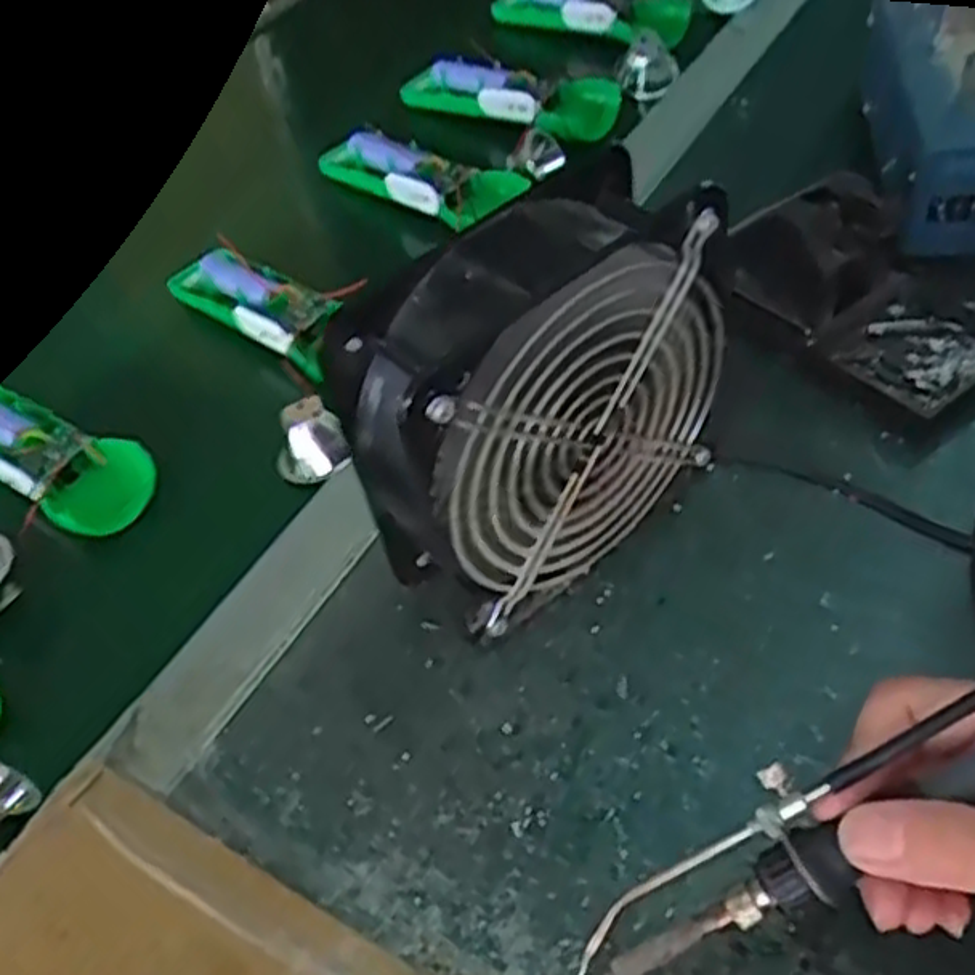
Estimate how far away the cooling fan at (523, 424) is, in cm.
36.9
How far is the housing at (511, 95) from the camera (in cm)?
59.0
